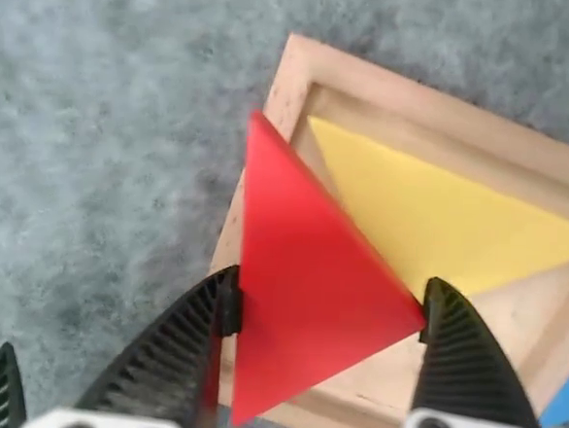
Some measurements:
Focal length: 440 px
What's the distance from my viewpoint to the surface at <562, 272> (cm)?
It's about 14.2cm away.
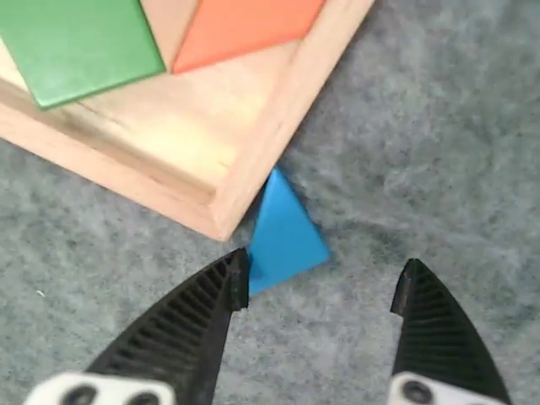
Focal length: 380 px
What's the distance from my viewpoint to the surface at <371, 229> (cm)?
It's about 13.2cm away.
